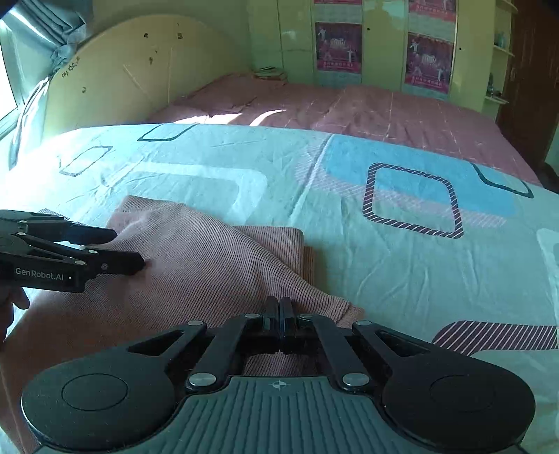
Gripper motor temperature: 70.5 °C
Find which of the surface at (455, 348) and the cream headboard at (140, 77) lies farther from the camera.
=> cream headboard at (140, 77)
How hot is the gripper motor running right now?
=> The gripper motor is at 70.5 °C.
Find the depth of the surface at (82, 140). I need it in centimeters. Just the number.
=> 49.5
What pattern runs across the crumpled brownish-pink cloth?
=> fine thin stripes
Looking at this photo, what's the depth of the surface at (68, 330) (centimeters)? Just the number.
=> 13.6
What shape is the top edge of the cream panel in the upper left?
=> curved, like an arch
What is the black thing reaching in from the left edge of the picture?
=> a robot gripper
